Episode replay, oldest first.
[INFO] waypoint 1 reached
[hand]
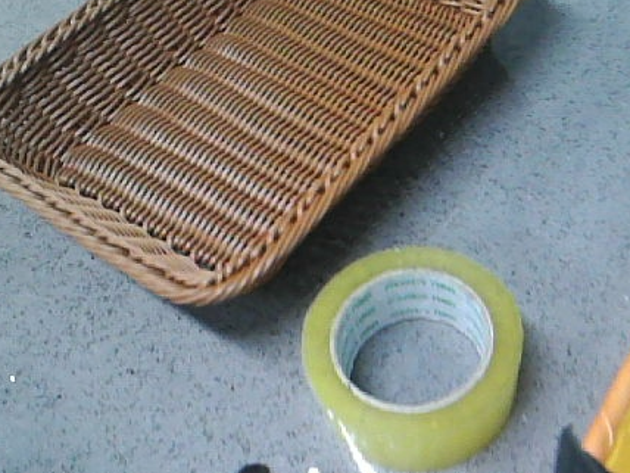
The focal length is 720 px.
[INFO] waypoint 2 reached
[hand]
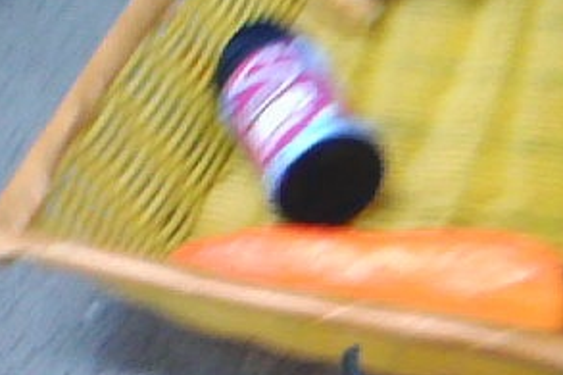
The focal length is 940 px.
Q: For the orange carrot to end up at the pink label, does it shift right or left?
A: Left.
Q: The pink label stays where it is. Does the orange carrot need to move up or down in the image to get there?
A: Up.
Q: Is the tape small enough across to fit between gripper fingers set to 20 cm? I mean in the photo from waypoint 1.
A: Yes.
